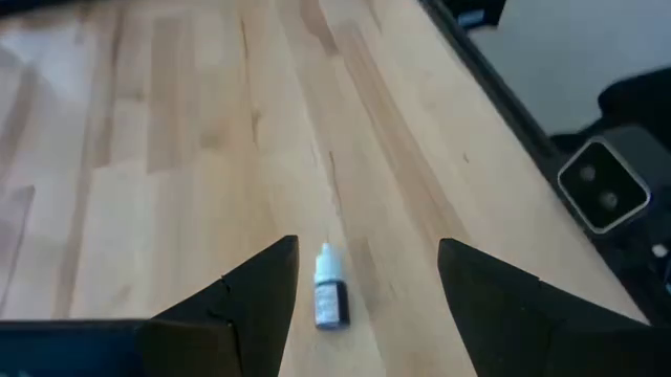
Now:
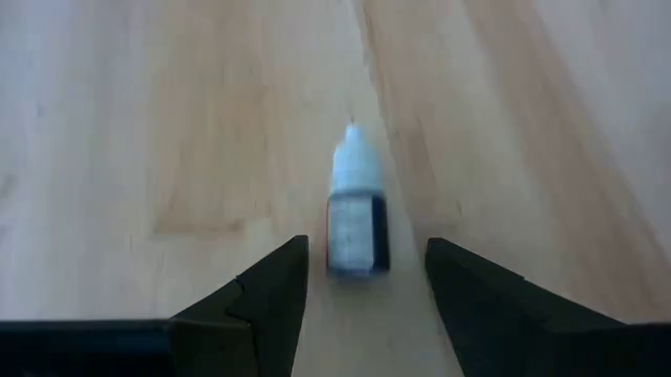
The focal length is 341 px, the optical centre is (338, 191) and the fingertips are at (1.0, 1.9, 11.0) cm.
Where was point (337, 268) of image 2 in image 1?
[319, 324]
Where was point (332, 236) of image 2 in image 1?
[316, 306]
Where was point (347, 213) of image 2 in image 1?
[324, 293]
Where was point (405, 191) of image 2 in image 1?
[359, 279]
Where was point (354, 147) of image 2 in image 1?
[327, 256]
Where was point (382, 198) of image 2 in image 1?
[344, 283]
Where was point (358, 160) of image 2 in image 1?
[329, 264]
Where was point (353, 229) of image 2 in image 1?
[327, 302]
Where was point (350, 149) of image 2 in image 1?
[325, 257]
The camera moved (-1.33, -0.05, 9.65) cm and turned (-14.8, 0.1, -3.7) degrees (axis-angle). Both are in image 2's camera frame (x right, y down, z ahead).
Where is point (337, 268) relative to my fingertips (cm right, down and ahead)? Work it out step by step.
In image 1: (319, 324)
Lens distortion: small
With the camera's turn undone = (319, 324) rotated by (14.8, -0.1, 3.7) degrees = (314, 229)
Disparity in y = 229 − 268 = -39 px
Pixels from centre = 229 − 191 = 38 px
Depth = (focal length × move down − pixels from centre × move ahead) / disparity = (341 × (-0.05) − 38 × 9.65) / (-39) = (-17.05 − 366.7) / (-39) = -383.75 / (-39) = 9.8 cm
Right of the camera = (x − centre x) × depth / focal length = (337 − 338) × 9.8 / 341 = 0.0 cm
Down from the camera = (y − centre y) × depth / focal length = (268 − 191) × 9.8 / 341 = 2.2 cm
Offset = (right, down, depth) − fingertips = (0.0, 2.2, 9.8) − (1.0, 1.9, 11.0) = (-1.0, 0.3, -1.2) cm
Between the fingers? yes
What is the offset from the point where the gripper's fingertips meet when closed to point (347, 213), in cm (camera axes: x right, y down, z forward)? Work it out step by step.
In image 1: (324, 293)
Lens distortion: small
With the camera's turn undone = (324, 293) rotated by (14.8, -0.1, 3.7) degrees = (320, 201)
Disparity in x = 320 − 347 = -27 px
Pixels from centre = 320 − 338 = -18 px
Depth = (focal length × move right − pixels from centre × move ahead) / disparity = (341 × (-1.33) − (-18) × 9.65) / (-27) = (-453.53 − (-173.7)) / (-27) = -279.83 / (-27) = 10.4 cm
Right of the camera = (x − centre x) × depth / focal length = (347 − 338) × 10.4 / 341 = 0.3 cm
Down from the camera = (y − centre y) × depth / focal length = (213 − 191) × 10.4 / 341 = 0.7 cm
Offset = (right, down, depth) − fingertips = (0.3, 0.7, 10.4) − (1.0, 1.9, 11.0) = (-0.7, -1.2, -0.6) cm
Between the fingers? maybe
